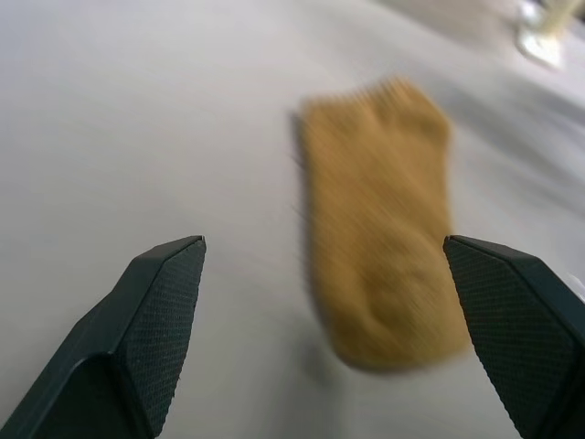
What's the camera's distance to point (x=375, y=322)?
141 mm
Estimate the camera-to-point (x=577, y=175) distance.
266 mm
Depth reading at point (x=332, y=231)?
166 mm
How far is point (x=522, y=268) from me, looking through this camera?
71 mm
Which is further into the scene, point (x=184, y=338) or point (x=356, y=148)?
Point (x=356, y=148)
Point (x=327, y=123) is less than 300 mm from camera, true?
Yes
